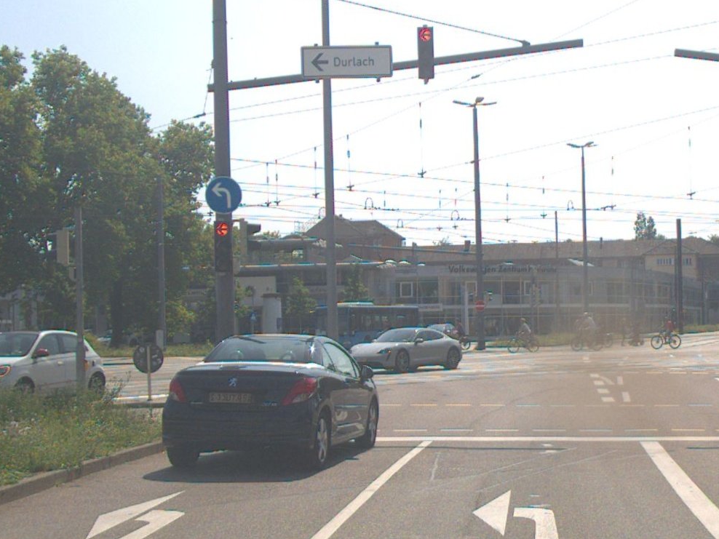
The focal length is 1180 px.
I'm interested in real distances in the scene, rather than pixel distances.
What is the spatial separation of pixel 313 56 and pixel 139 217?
63638 millimetres

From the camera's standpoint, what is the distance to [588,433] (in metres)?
16.5

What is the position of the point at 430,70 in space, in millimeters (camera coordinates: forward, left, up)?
(19555, -1183, 3123)

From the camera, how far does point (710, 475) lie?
11.5 metres

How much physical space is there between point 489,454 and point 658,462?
215 cm

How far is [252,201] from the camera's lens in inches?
782

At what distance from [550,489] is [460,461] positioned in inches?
99.5

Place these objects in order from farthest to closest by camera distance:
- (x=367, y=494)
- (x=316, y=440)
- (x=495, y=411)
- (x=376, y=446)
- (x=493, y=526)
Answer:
1. (x=495, y=411)
2. (x=376, y=446)
3. (x=316, y=440)
4. (x=367, y=494)
5. (x=493, y=526)

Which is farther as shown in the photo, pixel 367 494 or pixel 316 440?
pixel 316 440

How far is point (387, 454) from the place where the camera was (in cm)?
1410

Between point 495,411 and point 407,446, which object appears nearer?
point 407,446

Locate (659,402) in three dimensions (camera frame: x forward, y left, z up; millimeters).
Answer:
(23642, -6160, -2599)

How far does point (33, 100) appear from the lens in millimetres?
73136

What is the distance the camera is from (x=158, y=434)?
14.8 m

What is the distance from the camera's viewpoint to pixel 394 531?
872 centimetres

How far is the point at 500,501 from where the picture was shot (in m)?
10.2

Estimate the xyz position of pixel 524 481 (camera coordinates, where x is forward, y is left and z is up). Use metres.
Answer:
(11.52, -1.63, -2.00)

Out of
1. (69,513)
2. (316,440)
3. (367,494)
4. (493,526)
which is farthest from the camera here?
(316,440)

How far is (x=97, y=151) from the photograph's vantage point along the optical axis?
7897cm

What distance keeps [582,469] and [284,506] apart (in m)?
3.97

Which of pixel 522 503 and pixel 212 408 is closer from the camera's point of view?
pixel 522 503

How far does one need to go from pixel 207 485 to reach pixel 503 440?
5605mm

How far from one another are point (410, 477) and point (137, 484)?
8.80 ft
